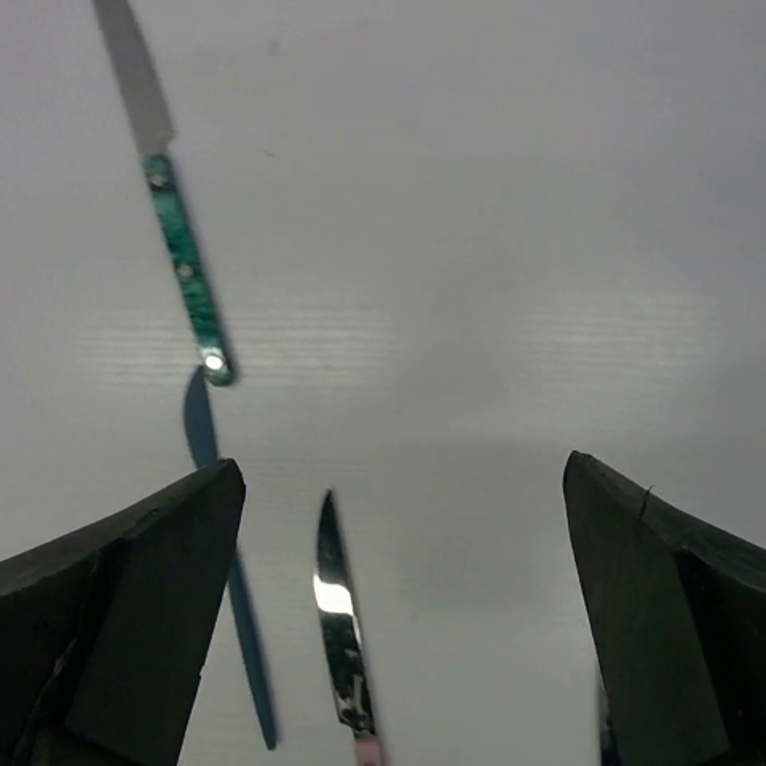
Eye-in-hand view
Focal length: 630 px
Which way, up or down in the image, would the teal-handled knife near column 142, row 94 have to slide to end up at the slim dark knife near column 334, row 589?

Down

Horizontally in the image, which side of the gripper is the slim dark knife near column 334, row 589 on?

Left

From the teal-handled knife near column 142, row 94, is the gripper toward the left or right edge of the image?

Right

